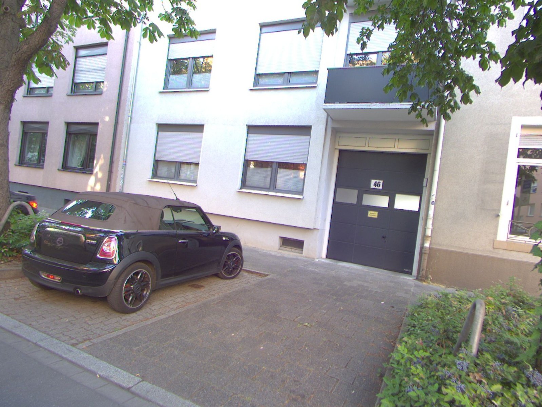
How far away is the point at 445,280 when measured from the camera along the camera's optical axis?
7.50 m

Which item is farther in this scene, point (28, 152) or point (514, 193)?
point (28, 152)

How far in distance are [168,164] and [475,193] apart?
9.34 meters

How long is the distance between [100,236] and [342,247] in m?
6.72

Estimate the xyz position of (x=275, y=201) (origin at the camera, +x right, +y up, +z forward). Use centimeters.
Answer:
(14, 4, 959)

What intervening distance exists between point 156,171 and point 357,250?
24.3 ft

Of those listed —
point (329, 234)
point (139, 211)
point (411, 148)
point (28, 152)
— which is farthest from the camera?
point (28, 152)

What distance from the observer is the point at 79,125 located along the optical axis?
14.0 meters

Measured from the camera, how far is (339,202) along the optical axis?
9453mm

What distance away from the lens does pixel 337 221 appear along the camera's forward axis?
9448 millimetres

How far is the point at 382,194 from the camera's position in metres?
8.99

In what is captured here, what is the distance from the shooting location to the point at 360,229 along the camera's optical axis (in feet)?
30.0

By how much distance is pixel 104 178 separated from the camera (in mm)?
12917

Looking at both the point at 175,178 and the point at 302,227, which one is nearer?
the point at 302,227

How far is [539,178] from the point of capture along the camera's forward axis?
1309 cm

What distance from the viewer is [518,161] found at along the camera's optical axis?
7.17m

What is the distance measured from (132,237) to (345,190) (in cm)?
655

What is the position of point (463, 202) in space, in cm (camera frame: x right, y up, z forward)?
(443, 1, 751)

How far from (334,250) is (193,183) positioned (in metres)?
5.06

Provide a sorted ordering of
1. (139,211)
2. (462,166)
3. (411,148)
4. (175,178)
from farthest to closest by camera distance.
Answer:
(175,178) > (411,148) > (462,166) > (139,211)

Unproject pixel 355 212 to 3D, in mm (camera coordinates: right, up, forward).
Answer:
(2365, -243, 9171)

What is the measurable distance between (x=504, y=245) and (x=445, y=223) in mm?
1239

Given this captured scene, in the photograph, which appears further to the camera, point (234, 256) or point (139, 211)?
point (234, 256)
